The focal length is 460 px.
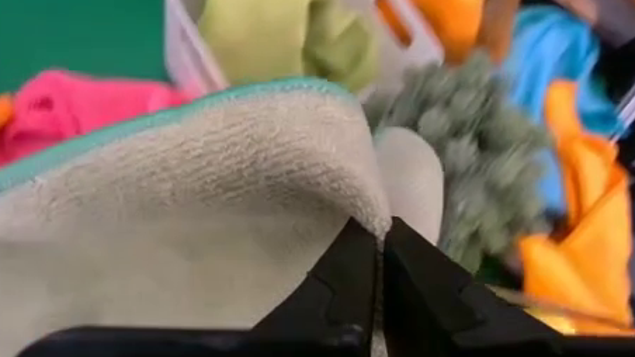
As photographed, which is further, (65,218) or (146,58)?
(146,58)

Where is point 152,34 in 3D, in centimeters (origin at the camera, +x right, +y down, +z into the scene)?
(-13.3, -11.6, 36.2)

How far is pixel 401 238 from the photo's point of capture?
0.09 meters

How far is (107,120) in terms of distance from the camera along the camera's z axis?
28.9 cm

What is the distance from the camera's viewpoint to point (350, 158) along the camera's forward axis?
10.5 centimetres

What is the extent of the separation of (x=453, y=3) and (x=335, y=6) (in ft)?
0.47

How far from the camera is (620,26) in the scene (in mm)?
644

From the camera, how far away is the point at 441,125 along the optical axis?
0.899 ft

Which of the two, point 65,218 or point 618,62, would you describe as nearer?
point 65,218

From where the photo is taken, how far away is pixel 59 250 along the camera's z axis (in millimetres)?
115

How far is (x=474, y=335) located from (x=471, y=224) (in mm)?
240

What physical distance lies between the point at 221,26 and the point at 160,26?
100mm

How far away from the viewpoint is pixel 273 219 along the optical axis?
0.12 meters

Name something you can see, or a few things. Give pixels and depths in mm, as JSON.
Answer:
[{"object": "pale grey towel", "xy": [148, 225], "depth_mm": 115}]

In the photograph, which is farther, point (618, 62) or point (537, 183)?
point (618, 62)

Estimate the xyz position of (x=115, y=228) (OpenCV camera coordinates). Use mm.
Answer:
(-50, 12, 114)

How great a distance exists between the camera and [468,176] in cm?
27.6

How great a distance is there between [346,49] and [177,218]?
0.805 feet
